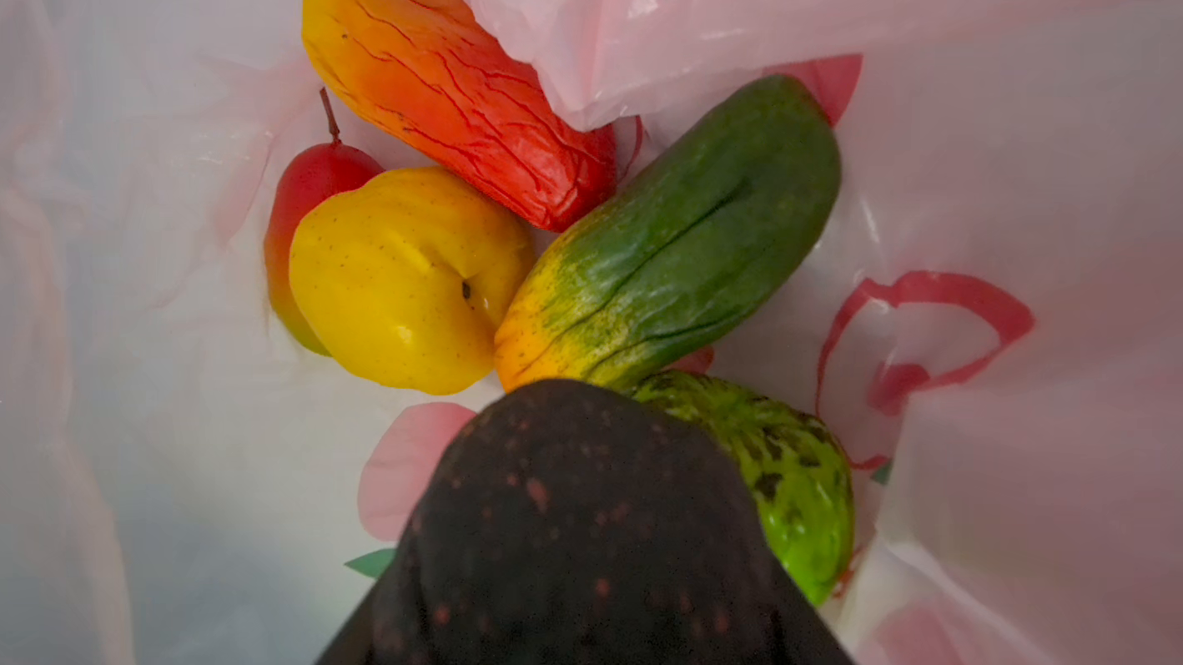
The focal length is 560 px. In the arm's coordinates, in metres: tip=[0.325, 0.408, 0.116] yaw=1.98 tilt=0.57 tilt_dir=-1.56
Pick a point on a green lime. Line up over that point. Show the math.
Green lime: at (787, 487)
Where the gripper would land: (714, 401)
Error right in the image ≈ 0.022 m
Error up in the image ≈ -0.014 m
Image right, in the arm's axes = (cos(yaw), sin(yaw)) = (cos(1.98), sin(1.98)) = (-0.398, 0.917)
Image up, in the arm's axes = (-sin(yaw), cos(yaw)) = (-0.917, -0.398)
Move = error right * image right + error up * image up = 0.022 * (-0.398, 0.917) + (-0.014) * (-0.917, -0.398) = (0.004, 0.026) m
Target = tip + move = (0.325, 0.408) + (0.004, 0.026) = (0.329, 0.434) m
Length of the move = sqrt(0.004^2 + 0.026^2) = 0.026 m
Lined up before moving (within 0.02 m)? 0.026 >= 0.02, so no
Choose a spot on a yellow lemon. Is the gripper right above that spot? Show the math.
Yellow lemon: at (395, 279)
Where the gripper would land: (714, 401)
Error right in the image ≈ -0.086 m
Error up in the image ≈ 0.026 m
Image right, in the arm's axes = (cos(yaw), sin(yaw)) = (cos(1.98), sin(1.98)) = (-0.398, 0.917)
Image up, in the arm's axes = (-sin(yaw), cos(yaw)) = (-0.917, -0.398)
Move = error right * image right + error up * image up = -0.086 * (-0.398, 0.917) + 0.026 * (-0.917, -0.398) = (0.010, -0.089) m
Target = tip + move = (0.325, 0.408) + (0.010, -0.089) = (0.335, 0.319) m
Length of the move = sqrt(0.010^2 + (-0.089)^2) = 0.090 m
Lined up (within 0.02 m)? 0.090 >= 0.02, so no
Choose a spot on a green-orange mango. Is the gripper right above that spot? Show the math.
Green-orange mango: at (675, 244)
Where the gripper would land: (714, 401)
Error right in the image ≈ -0.008 m
Error up in the image ≈ 0.043 m
Image right, in the arm's axes = (cos(yaw), sin(yaw)) = (cos(1.98), sin(1.98)) = (-0.398, 0.917)
Image up, in the arm's axes = (-sin(yaw), cos(yaw)) = (-0.917, -0.398)
Move = error right * image right + error up * image up = -0.008 * (-0.398, 0.917) + 0.043 * (-0.917, -0.398) = (-0.036, -0.024) m
Target = tip + move = (0.325, 0.408) + (-0.036, -0.024) = (0.289, 0.384) m
Length of the move = sqrt((-0.036)^2 + (-0.024)^2) = 0.043 m
Lined up (within 0.02 m)? 0.043 >= 0.02, so no
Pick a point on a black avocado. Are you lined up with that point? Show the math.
Black avocado: at (580, 556)
Where the gripper would land: (714, 401)
Error right in the image ≈ 0.012 m, ignoring height (the point only appears left of the landing spot because of the viewpoint)
Error up in the image ≈ 0.025 m, ignoring height (the point only appears below the landing spot because of the viewpoint)
Image right, in the arm's axes = (cos(yaw), sin(yaw)) = (cos(1.98), sin(1.98)) = (-0.398, 0.917)
Image up, in the arm's axes = (-sin(yaw), cos(yaw)) = (-0.917, -0.398)
Move = error right * image right + error up * image up = 0.012 * (-0.398, 0.917) + 0.025 * (-0.917, -0.398) = (-0.028, 0.001) m
Target = tip + move = (0.325, 0.408) + (-0.028, 0.001) = (0.297, 0.409) m
Length of the move = sqrt((-0.028)^2 + 0.001^2) = 0.028 m
Lined up (within 0.02 m)? 0.028 >= 0.02, so no
